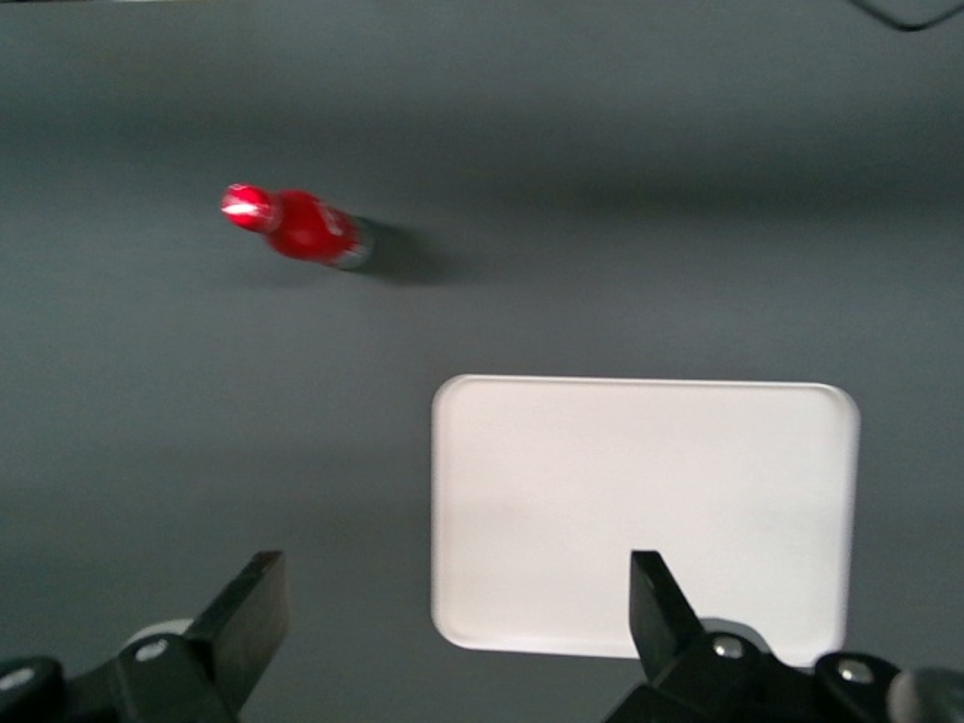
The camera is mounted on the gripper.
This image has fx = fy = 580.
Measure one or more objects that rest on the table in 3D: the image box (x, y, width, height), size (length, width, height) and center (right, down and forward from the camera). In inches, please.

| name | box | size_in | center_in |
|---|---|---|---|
| red bottle | [221, 184, 153, 86] | [2.4, 1.9, 6.4] | [-5.3, -4.1, 18.2] |

